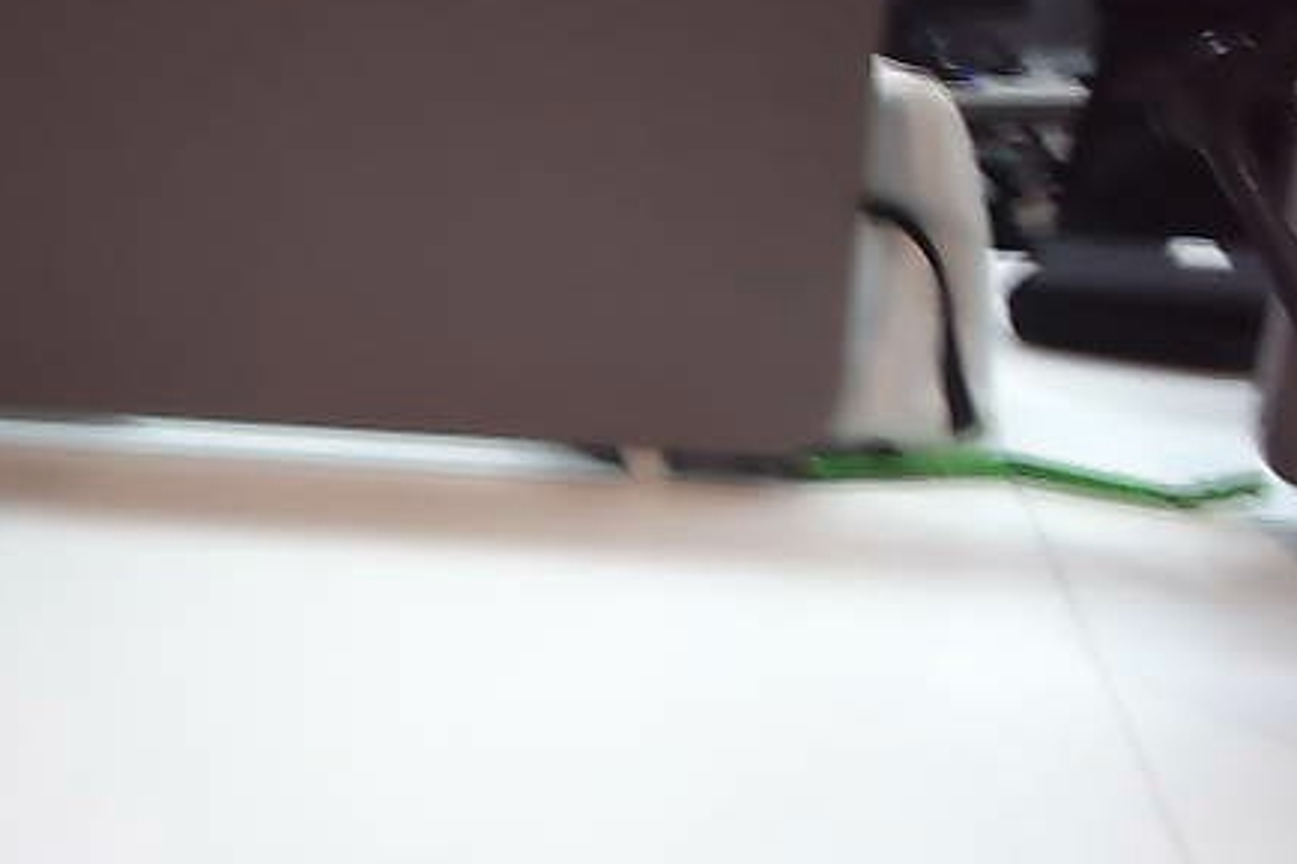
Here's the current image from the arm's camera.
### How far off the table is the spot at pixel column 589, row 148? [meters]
0.180 metres

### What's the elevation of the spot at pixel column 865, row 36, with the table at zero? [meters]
0.235 metres

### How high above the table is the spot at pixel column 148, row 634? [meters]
0.000 metres

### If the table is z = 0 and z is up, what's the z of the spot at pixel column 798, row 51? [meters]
0.228 metres

